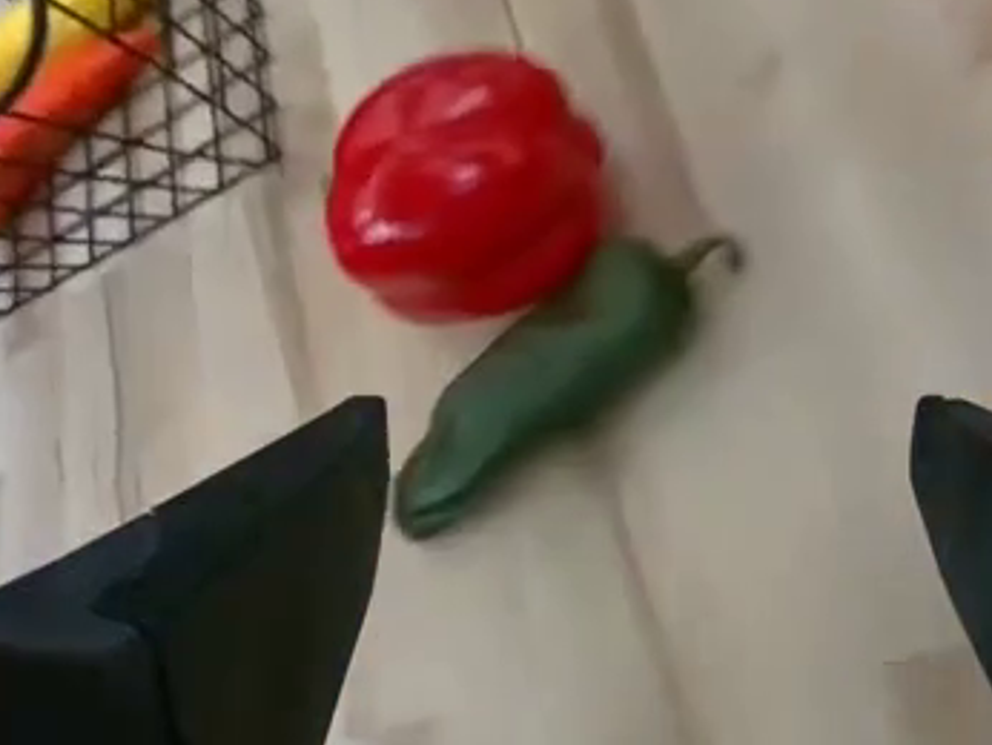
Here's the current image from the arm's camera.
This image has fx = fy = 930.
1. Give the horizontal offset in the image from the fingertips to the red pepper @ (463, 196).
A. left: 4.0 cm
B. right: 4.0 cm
A.
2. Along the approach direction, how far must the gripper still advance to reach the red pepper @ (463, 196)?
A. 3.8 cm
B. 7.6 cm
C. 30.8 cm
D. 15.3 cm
D.
